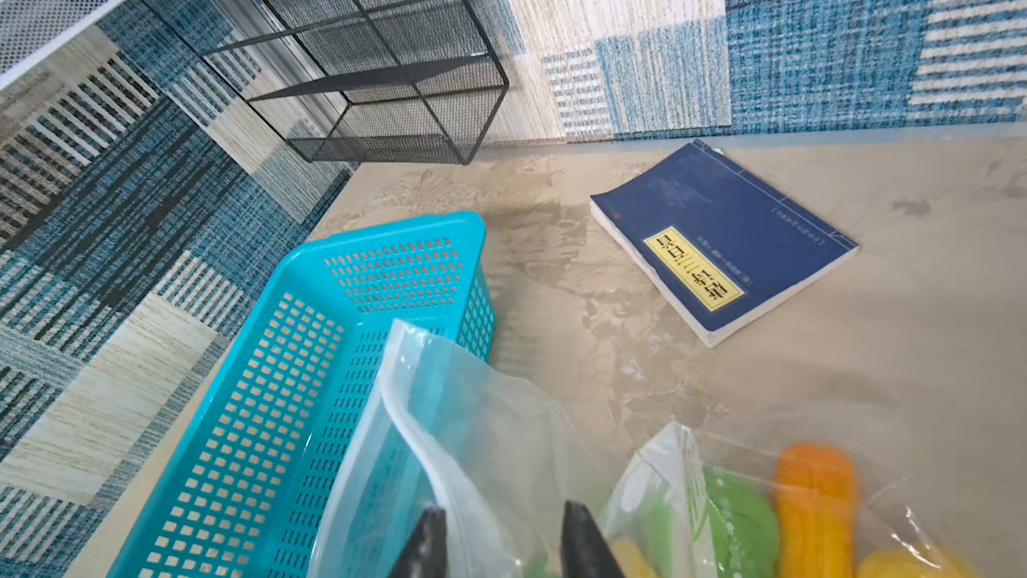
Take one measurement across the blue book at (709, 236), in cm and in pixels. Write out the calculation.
True span ~ 13.6 cm
Edge pixels: (655, 284), (769, 184)
Span in the image = sqrt((769 - 655)**2 + (284 - 184)**2) = 152 px
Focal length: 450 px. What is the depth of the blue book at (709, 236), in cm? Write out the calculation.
Distance from the camera = focal length * true span / span in the image = 450 * 13.6 / 152 = 40.3 cm
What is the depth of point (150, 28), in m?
0.60
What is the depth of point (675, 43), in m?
0.44
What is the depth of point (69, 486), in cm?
58.0
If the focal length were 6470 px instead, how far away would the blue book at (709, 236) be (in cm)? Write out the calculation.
Distance from the camera = focal length * true span / span in the image = 6470 * 13.6 / 152 = 578.9 cm
